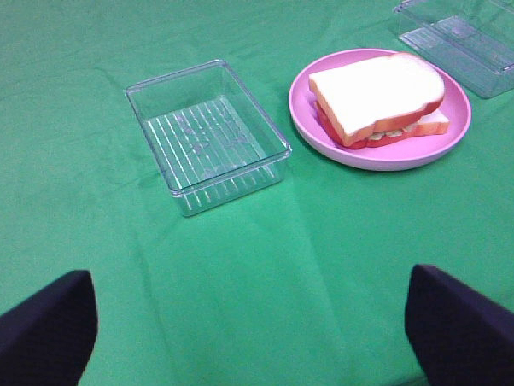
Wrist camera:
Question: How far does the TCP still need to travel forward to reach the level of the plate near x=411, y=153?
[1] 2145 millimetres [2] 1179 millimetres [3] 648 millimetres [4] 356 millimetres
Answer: [4]

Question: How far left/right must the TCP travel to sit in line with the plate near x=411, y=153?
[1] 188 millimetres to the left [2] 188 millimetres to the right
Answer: [2]

